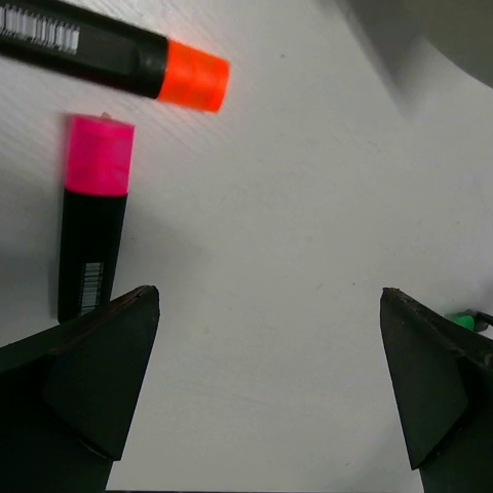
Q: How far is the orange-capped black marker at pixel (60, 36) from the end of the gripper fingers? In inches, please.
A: About 5.0 in.
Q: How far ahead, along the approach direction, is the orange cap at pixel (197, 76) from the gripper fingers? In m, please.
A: About 0.098 m.
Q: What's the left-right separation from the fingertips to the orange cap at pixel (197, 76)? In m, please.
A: 0.034 m left.
